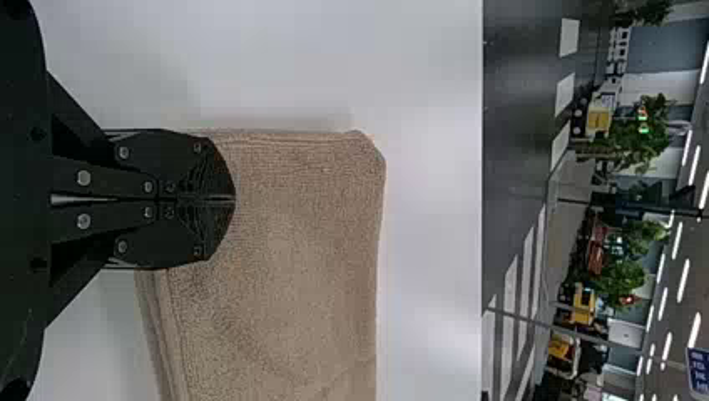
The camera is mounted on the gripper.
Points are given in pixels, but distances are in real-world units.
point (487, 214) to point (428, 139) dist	3.38 meters
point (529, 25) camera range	3.97 meters
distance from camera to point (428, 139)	0.41 meters
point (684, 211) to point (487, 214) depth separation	1.64 meters
